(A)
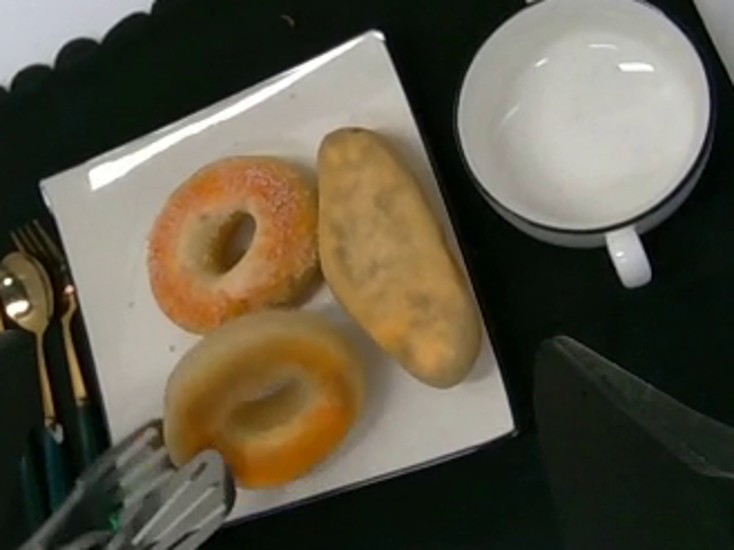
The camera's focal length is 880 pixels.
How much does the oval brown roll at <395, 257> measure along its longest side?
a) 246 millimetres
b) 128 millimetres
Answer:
b
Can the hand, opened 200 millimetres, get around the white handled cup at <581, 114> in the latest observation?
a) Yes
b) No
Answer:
a
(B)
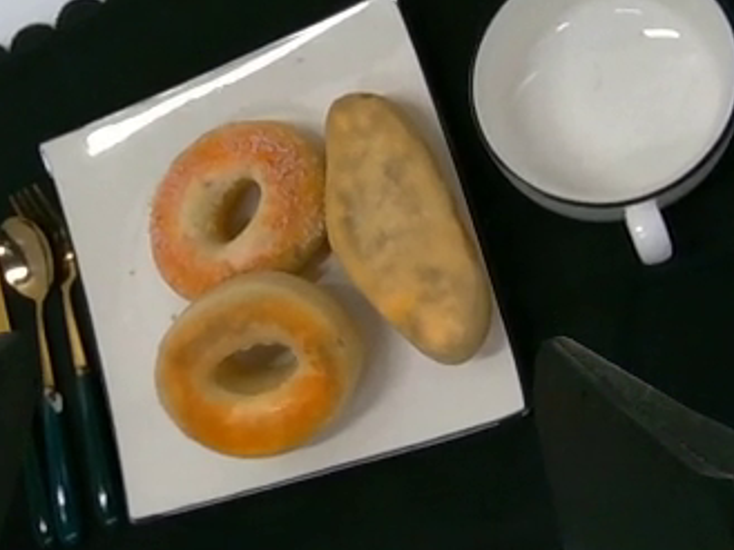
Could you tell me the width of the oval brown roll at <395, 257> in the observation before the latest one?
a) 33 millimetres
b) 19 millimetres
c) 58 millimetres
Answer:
c
